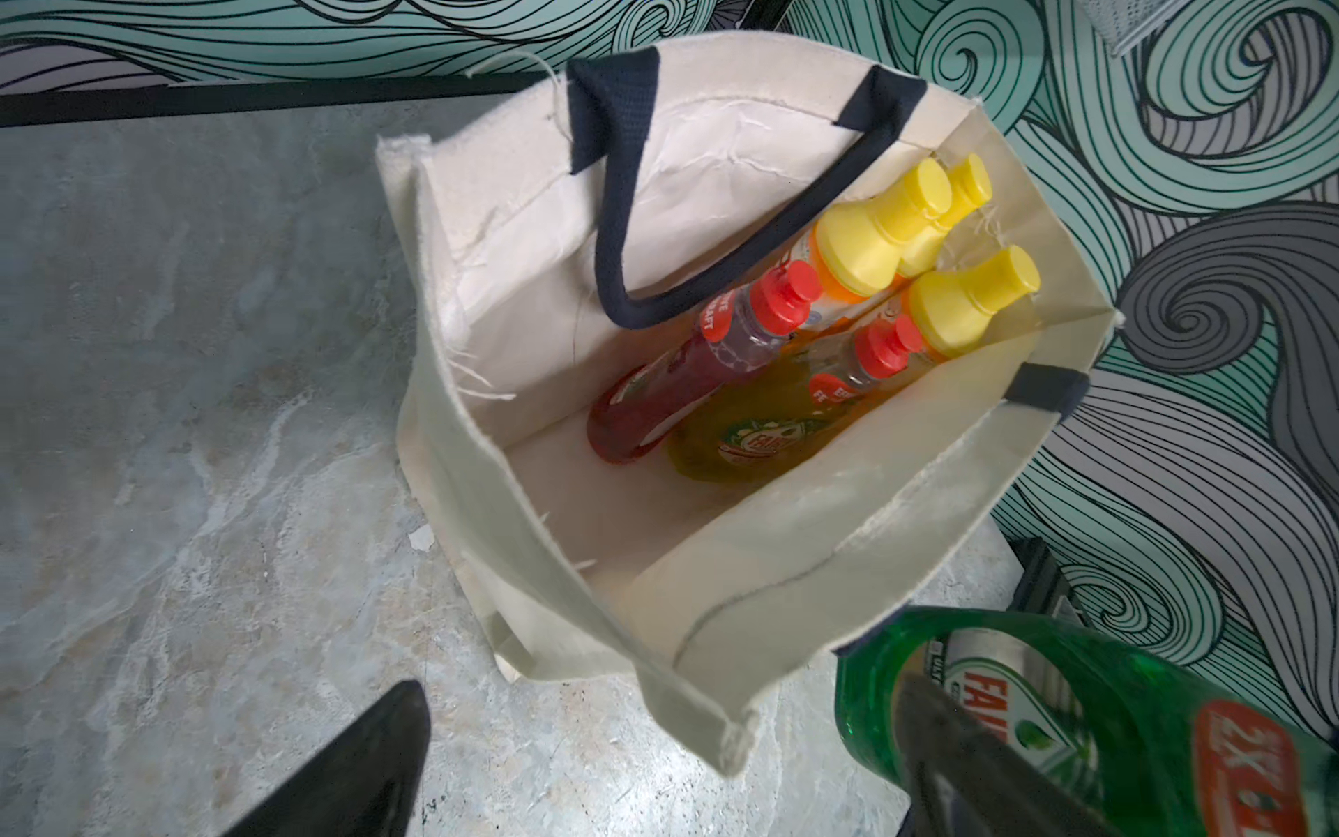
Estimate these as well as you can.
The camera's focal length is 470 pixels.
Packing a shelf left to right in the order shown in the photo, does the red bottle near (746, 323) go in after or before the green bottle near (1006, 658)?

before

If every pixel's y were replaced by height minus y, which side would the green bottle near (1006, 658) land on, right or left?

right

